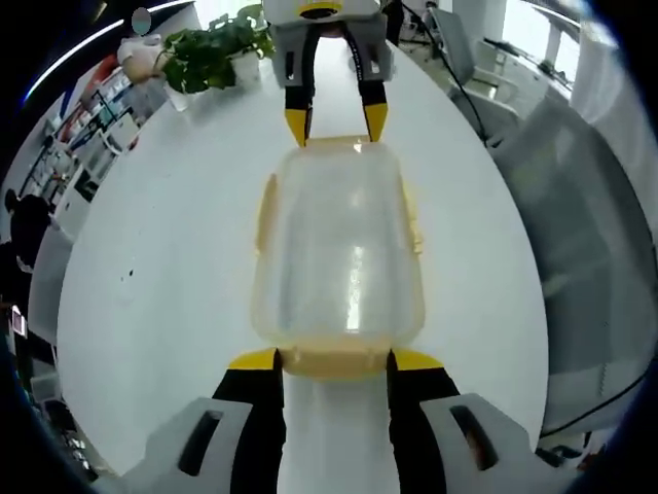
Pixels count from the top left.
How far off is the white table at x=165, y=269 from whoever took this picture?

I'd estimate 23.3cm.

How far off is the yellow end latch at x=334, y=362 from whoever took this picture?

I'd estimate 10.5cm.

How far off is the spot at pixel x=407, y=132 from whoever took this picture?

I'd estimate 30.3cm.

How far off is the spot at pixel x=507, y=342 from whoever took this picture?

I'd estimate 15.8cm.

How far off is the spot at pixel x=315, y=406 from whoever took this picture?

I'd estimate 15.7cm.

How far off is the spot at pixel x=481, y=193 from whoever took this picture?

I'd estimate 24.0cm.

